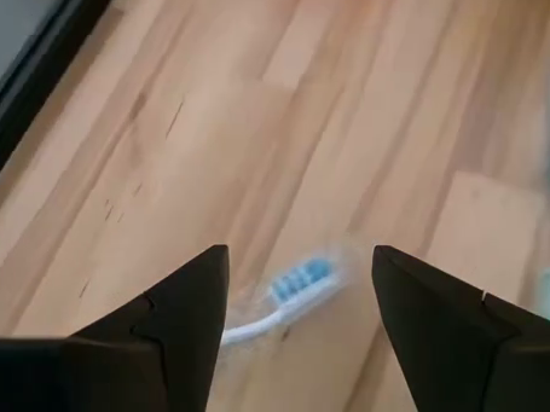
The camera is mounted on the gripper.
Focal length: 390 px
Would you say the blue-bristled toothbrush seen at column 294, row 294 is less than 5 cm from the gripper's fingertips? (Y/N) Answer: N
